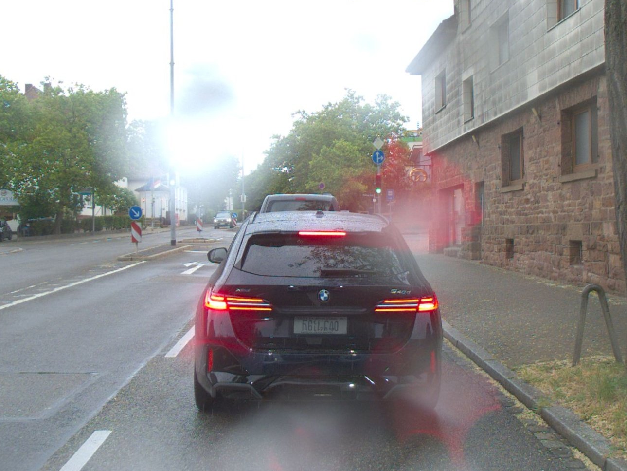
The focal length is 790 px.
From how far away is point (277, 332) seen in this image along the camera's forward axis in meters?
5.25

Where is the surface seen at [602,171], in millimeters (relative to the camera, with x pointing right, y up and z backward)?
(4951, 1035, -13346)

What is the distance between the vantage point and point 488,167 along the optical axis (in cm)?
2033

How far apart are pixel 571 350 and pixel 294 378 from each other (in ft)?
12.4

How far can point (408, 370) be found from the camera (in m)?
5.30

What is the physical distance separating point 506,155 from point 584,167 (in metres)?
4.48

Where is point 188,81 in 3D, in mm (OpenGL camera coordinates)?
(-5073, 5946, -31732)

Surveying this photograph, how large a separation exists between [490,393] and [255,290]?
5.59 ft

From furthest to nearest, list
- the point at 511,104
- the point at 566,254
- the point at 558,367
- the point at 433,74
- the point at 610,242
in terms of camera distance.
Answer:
the point at 433,74 > the point at 511,104 > the point at 566,254 > the point at 610,242 > the point at 558,367

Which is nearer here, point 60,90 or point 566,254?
point 566,254

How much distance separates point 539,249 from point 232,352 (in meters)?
12.1

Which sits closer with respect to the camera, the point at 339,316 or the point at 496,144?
the point at 339,316

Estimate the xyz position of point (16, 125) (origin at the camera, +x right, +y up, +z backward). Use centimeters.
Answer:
(-2178, 771, -5771)

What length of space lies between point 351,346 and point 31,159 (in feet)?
173

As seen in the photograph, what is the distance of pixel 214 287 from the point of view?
5332 millimetres

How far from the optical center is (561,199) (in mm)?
15255

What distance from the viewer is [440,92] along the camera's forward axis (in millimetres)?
25072

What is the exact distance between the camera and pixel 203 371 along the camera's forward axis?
5.29 metres

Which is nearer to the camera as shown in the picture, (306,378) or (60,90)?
(306,378)

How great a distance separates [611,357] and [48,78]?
54415 millimetres

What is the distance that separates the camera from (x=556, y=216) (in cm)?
1554

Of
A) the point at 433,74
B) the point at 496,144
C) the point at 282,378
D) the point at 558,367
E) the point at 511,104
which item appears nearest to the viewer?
the point at 282,378

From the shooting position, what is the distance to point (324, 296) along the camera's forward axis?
5.29 metres
